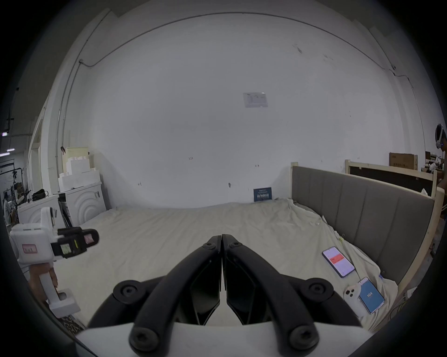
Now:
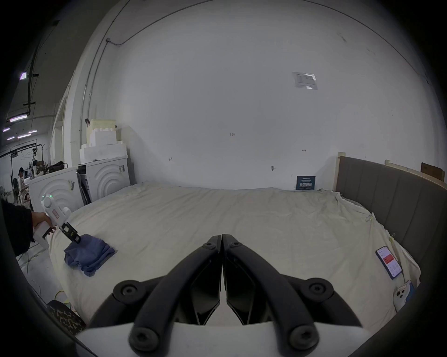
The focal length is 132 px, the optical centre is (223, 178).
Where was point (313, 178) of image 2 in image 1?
[270, 189]
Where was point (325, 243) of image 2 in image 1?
[267, 249]
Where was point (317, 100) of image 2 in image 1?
[268, 117]
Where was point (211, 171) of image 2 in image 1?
[175, 193]
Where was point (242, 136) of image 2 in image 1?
[200, 159]
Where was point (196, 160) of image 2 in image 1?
[162, 183]
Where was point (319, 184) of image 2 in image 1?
[275, 194]
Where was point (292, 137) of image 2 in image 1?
[244, 155]
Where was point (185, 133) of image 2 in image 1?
[151, 160]
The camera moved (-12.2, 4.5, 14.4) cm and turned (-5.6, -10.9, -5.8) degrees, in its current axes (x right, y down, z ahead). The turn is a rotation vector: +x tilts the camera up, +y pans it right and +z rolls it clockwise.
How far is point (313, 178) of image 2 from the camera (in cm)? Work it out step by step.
Same point in image 1: (270, 189)
Lens distortion: too large to triangulate
Depth ~ 98.3 cm
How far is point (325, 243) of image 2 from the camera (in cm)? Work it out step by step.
Same point in image 1: (267, 249)
Lens distortion: too large to triangulate
Depth ~ 36.9 cm
